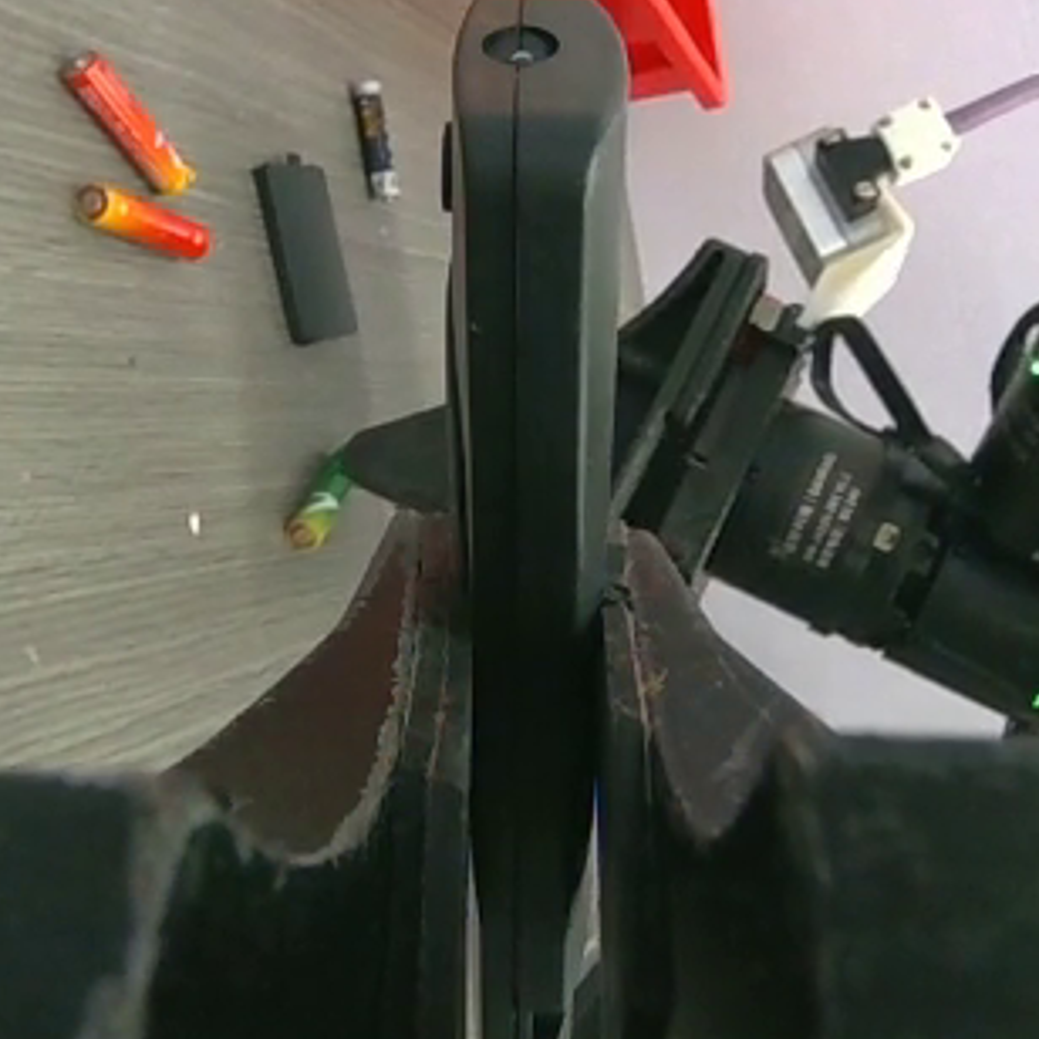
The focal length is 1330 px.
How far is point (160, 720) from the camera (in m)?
0.313
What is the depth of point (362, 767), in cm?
7.9
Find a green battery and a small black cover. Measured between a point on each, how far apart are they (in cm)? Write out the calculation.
Green battery: at (308, 527), depth ≈ 38.0 cm
Small black cover: at (295, 190), depth ≈ 41.3 cm
Offset across the image ≈ 10.2 cm
Depth offset = 41.3 - 38.0 = 3.3 cm
Distance = sqrt(offset across the image^2 + depth offset^2) = sqrt(10.2^2 + 3.3^2) = 10.7 cm
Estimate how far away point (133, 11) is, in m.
0.355
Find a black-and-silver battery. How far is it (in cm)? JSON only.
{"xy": [369, 106], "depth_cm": 47.5}
